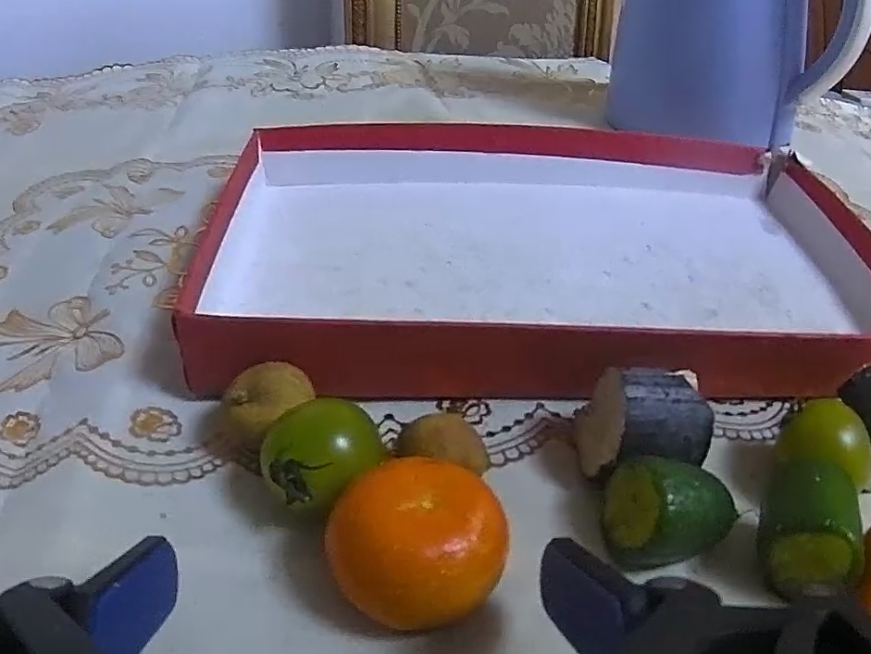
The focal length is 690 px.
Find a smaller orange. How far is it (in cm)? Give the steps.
Position in the image: (416, 531)
Opposite edges: (325, 543), (508, 543)
Span in the image = 508 - 325 = 183 px
Real span ≈ 4.5 cm
Depth = focal length × real span / span in the image = 690 × 4.5 / 183 = 17.0 cm
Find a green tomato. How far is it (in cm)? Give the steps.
Position in the image: (324, 443)
Opposite edges: (272, 490), (364, 411)
Span in the image = √((364 - 272)² + (490 - 411)²) = 121 px
Real span ≈ 3.4 cm
Depth = focal length × real span / span in the image = 690 × 3.4 / 121 = 19.4 cm
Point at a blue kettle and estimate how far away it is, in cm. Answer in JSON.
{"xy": [709, 38], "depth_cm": 38.7}
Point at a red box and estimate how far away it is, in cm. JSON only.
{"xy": [391, 259], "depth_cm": 31.2}
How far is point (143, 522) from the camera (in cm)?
19.7
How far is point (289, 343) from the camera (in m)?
0.228
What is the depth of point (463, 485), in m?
0.168
